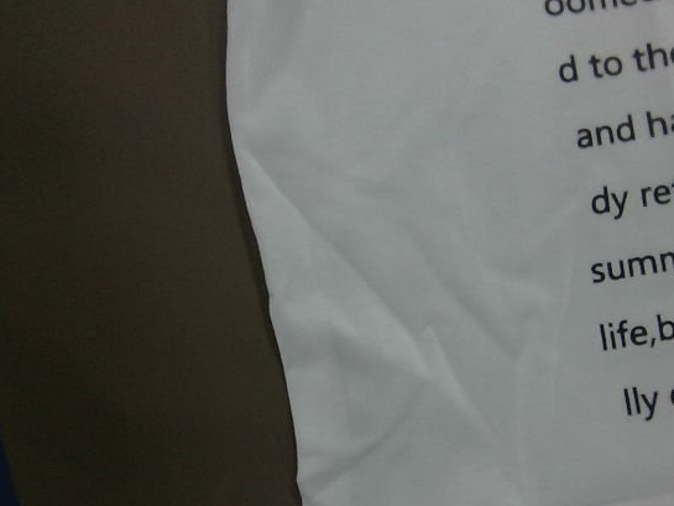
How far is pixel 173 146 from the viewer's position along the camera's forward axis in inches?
7.23

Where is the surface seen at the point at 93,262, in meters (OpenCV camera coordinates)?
(-0.076, 0.003, 0.181)

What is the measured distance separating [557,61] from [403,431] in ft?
0.425

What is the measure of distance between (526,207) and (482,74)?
0.045 meters

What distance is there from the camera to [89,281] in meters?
0.181

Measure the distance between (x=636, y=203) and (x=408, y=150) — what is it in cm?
7.8

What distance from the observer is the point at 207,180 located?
18.4cm

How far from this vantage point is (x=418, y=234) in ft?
0.604

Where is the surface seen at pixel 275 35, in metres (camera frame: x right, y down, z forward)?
(-0.019, -0.069, 0.185)

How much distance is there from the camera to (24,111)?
0.598 ft

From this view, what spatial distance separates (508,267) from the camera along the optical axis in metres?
0.185

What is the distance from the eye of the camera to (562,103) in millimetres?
187

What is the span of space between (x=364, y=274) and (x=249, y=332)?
0.041 meters

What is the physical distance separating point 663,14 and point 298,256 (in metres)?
0.145

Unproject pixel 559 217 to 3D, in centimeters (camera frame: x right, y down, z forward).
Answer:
(7.3, -1.2, 18.6)

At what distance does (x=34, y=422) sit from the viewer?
0.179m

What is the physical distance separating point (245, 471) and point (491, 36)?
0.526 feet

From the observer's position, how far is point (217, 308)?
0.182 meters
